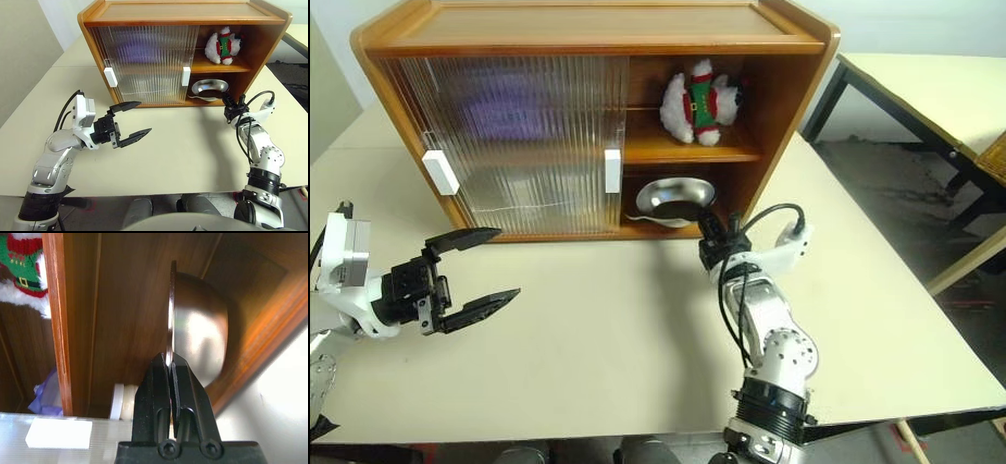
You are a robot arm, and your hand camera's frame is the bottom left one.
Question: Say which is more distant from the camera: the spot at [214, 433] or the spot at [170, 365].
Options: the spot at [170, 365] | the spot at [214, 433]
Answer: the spot at [170, 365]

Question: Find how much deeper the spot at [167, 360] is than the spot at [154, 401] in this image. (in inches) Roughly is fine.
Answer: 1 inch.

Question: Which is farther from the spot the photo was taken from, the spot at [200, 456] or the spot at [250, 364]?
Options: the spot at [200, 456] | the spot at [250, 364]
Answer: the spot at [250, 364]

